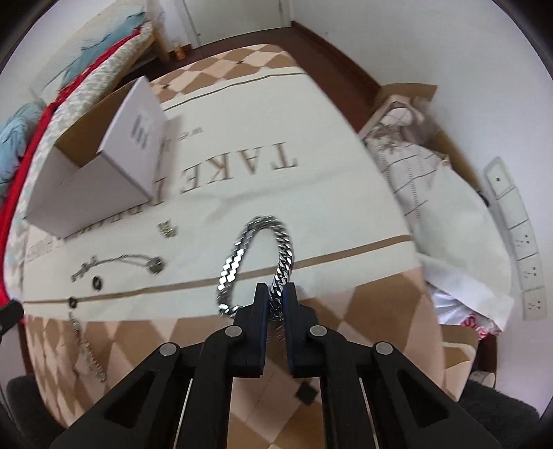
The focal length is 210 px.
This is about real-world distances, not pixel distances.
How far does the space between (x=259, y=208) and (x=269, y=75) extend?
0.190 m

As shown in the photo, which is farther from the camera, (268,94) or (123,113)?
(268,94)

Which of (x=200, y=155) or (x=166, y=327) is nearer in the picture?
(x=166, y=327)

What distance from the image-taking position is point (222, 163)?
0.167 metres

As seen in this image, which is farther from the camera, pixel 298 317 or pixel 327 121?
pixel 327 121

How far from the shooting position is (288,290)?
109 mm

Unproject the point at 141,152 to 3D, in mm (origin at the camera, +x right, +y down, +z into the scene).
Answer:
(-116, -72, 149)

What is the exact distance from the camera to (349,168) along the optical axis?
0.502ft

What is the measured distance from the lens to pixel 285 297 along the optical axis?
0.104 m

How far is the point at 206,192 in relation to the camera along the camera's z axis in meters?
0.159

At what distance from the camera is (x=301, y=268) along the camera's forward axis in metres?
0.132

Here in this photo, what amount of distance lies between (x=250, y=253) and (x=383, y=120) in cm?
49.7

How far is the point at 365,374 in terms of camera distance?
0.203 ft

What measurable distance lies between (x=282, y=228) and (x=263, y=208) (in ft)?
0.068

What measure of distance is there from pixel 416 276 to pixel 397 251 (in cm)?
2.3

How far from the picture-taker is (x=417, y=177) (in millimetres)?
403

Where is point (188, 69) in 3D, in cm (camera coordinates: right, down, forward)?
(-14.3, -27.4, 25.3)
